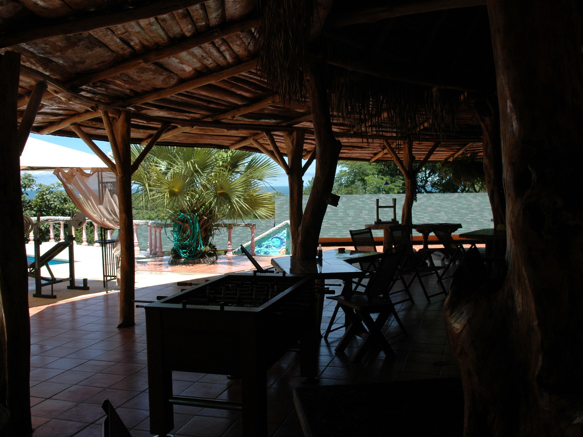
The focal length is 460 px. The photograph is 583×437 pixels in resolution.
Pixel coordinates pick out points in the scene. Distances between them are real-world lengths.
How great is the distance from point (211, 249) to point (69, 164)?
4.72 m

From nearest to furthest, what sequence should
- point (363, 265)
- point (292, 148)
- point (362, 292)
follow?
point (362, 292), point (363, 265), point (292, 148)

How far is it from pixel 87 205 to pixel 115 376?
5.00 meters

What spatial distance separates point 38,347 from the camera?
453cm

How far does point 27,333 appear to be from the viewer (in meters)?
2.92

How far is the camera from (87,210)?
26.1ft

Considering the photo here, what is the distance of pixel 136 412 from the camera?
3015mm

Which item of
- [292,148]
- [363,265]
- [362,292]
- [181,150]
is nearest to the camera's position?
[362,292]

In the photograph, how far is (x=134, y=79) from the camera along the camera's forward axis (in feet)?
14.9

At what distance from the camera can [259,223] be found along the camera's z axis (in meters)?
14.6

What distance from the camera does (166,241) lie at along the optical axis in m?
13.6

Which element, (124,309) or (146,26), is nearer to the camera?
(146,26)

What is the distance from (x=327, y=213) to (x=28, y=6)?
1194 cm

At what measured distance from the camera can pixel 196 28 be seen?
365 cm

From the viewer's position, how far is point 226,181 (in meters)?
11.4

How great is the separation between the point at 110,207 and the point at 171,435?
625 centimetres

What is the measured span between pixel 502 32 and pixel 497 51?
6 cm

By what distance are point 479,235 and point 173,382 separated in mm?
3832

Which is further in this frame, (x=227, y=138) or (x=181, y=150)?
(x=181, y=150)

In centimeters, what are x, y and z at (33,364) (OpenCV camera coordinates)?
(-230, 131, 403)

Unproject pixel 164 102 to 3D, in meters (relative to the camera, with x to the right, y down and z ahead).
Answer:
(-1.56, -1.43, 5.58)

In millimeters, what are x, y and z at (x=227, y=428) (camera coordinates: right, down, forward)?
(-398, 1307, 2825)

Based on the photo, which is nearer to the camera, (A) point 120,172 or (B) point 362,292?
(B) point 362,292
